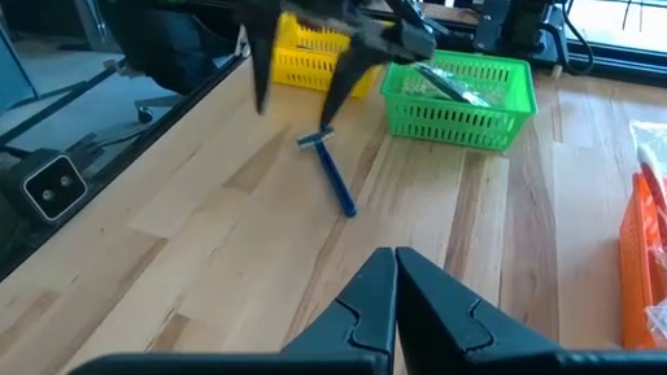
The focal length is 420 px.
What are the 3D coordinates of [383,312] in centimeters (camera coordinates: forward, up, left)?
(6.9, -2.1, -0.8)

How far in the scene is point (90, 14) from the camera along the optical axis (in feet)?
7.950

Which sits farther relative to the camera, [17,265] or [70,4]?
[70,4]

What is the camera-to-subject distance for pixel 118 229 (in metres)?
0.366

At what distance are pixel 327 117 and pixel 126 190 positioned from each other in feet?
0.682

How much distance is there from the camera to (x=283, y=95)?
1.723 feet

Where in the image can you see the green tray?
[458, 99]

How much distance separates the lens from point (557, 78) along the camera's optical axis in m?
0.550

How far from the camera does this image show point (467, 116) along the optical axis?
41.6cm

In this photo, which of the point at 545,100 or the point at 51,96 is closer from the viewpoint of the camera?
the point at 545,100

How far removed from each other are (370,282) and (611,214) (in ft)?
1.245

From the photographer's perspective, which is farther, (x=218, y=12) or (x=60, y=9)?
(x=60, y=9)

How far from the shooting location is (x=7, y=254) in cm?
34.3

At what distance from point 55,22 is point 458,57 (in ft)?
9.330

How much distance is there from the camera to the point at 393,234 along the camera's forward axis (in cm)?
35.7

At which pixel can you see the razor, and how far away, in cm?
(331, 173), 40.6 cm

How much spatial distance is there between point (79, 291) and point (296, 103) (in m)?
0.297

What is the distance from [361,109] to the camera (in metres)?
0.499

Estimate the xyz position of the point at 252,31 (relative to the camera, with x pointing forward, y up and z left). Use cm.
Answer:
(29.9, 11.0, 5.7)
